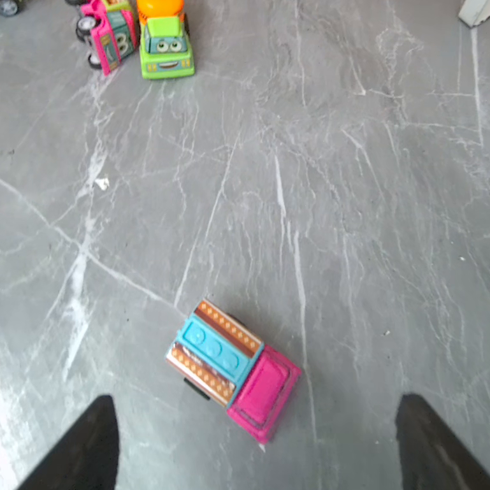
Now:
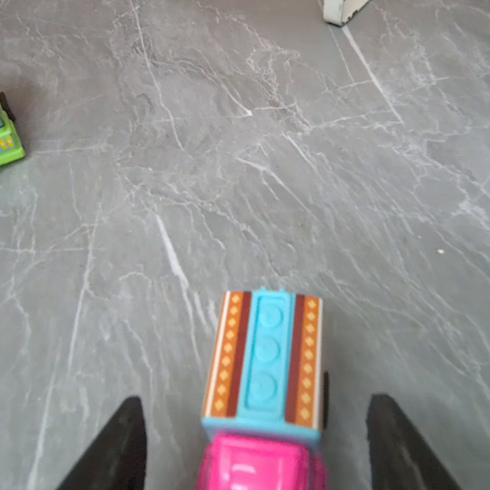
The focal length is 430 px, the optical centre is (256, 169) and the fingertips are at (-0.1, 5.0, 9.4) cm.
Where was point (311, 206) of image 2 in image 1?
[384, 190]
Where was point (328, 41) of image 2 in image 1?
[453, 40]
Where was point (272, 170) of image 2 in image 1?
[365, 150]
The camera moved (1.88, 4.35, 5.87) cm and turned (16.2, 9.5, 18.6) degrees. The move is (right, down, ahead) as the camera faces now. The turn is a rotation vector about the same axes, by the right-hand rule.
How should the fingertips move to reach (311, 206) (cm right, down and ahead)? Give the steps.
In image 1: (384, 190)
Lens distortion: small
With the camera's turn undone = (384, 190) rotated by (-16.2, -9.5, -18.6) degrees = (334, 280)
Disparity in y = 280 - 206 = 74 px
Pixels from centre = 280 - 169 = 111 px
Depth = (focal length * move down - pixels from centre * move ahead) / disparity = (430 * 4.35 - 111 * 5.87) / 74 = (1870.5 - 651.57) / 74 = 1218.93 / 74 = 16.5 cm
Right of the camera = (x - centre x) * depth / focal length = (311 - 256) * 16.5 / 430 = 2.1 cm
Down from the camera = (y - centre y) * depth / focal length = (206 - 169) * 16.5 / 430 = 1.4 cm
Offset = (right, down, depth) - fingertips = (2.1, 1.4, 16.5) - (-0.1, 5.0, 9.4) = (2.2, -3.6, 7.1) cm
Between the fingers? no
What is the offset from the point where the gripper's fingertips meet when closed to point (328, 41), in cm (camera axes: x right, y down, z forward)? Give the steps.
In image 1: (453, 40)
Lens distortion: small
With the camera's turn undone = (453, 40) rotated by (-16.2, -9.5, -18.6) degrees = (338, 128)
Disparity in y = 128 - 41 = 87 px
Pixels from centre = 128 - 169 = -41 px
Depth = (focal length * move down - pixels from centre * move ahead) / disparity = (430 * 4.35 - (-41) * 5.87) / 87 = (1870.5 - (-240.67)) / 87 = 2111.17 / 87 = 24.3 cm
Right of the camera ~ 4.1 cm
Down from the camera ~ -6.8 cm
Offset = (right, down, depth) - fingertips = (4.1, -6.8, 24.3) - (-0.1, 5.0, 9.4) = (4.2, -11.8, 14.9) cm
Between the fingers? no
